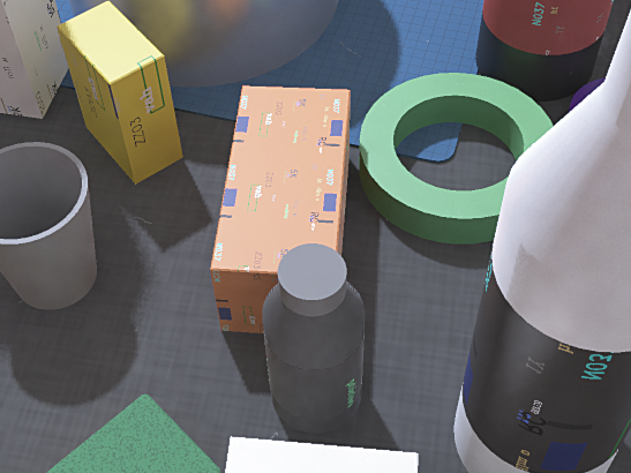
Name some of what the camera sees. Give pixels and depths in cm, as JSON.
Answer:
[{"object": "cup", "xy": [31, 207], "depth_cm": 54.5}, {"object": "box", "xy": [278, 193], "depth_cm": 51.5}, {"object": "bottle", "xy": [314, 340], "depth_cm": 43.2}]

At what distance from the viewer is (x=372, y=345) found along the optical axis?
528 millimetres

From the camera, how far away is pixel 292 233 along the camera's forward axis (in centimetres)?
49.9

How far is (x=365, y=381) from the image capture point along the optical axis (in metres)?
0.515

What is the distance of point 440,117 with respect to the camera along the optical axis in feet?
2.024

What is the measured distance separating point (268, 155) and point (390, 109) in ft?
0.336

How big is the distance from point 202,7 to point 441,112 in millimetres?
162

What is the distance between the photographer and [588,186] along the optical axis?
1.025ft

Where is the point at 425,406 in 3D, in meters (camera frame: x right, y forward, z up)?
(0.056, 0.506, -0.088)

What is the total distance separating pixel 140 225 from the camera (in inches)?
22.81

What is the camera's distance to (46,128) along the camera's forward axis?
0.629 meters

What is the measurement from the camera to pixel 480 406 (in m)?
0.434

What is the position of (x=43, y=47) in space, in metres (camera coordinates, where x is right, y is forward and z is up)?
(-0.175, 0.614, 0.121)

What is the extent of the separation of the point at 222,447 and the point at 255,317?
2.78 inches

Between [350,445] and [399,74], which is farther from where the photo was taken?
[399,74]

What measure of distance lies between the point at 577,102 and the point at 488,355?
0.258 m
